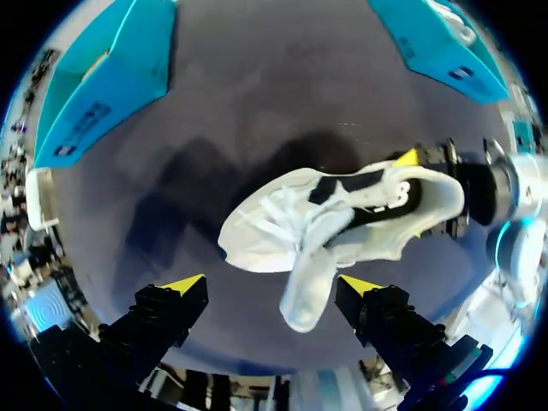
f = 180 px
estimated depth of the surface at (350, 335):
11 inches
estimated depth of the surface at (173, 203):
9 inches
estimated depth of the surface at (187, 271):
10 inches
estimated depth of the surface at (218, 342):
12 inches
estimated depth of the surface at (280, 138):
9 inches
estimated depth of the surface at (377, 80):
8 inches
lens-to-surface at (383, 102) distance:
8 inches
